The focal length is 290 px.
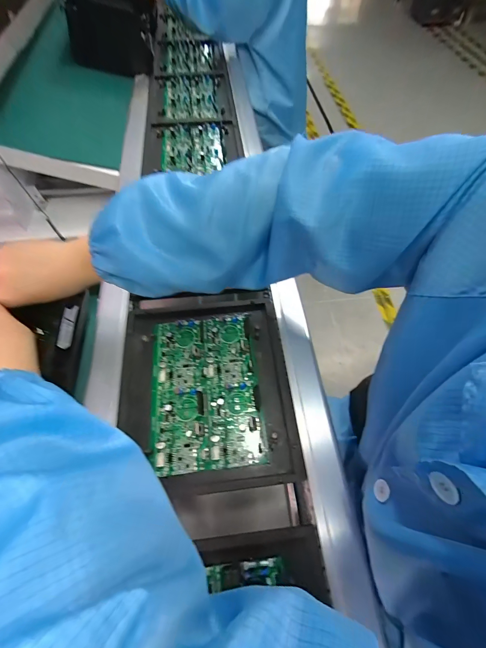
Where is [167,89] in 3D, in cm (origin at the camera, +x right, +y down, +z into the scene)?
(-21.6, -67.1, 82.1)

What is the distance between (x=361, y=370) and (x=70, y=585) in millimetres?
1283

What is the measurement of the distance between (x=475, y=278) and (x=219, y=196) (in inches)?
9.17

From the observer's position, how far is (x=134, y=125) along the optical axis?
2.473 feet

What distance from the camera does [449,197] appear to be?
0.712 ft

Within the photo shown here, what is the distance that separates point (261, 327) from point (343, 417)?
0.805ft

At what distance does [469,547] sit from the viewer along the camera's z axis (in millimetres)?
169

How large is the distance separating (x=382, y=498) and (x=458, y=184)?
28.1cm

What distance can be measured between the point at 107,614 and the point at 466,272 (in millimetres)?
301

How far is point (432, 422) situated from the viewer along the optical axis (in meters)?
0.21

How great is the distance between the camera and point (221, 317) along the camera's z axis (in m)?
0.47

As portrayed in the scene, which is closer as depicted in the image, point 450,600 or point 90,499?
point 90,499

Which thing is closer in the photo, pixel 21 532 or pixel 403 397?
pixel 21 532

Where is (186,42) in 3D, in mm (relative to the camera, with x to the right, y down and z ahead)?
(-194, -960, 981)

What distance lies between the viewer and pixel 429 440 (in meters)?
0.21

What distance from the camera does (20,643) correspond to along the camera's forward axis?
0.334 ft

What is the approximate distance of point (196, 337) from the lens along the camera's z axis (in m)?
0.45

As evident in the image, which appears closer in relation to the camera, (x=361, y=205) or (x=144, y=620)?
(x=144, y=620)

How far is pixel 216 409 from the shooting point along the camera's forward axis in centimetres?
39.6

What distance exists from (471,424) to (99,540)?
21.6 cm

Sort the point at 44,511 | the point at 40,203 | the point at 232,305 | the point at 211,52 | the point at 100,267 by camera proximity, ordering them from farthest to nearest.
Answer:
the point at 211,52 > the point at 40,203 > the point at 232,305 > the point at 100,267 > the point at 44,511

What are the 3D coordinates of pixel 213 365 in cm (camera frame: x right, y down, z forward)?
(-4.3, 6.2, 42.6)

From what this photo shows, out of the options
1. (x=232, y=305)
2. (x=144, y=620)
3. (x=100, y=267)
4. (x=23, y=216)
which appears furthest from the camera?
(x=23, y=216)
